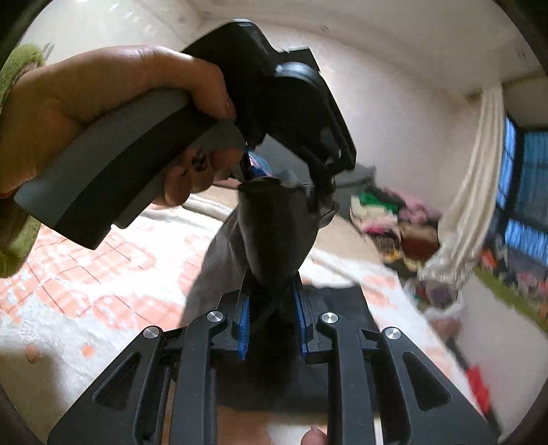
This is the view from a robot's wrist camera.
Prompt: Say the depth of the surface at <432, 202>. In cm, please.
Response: 203.0

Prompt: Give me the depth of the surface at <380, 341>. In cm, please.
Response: 6.3

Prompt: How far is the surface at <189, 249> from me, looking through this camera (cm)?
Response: 40.6

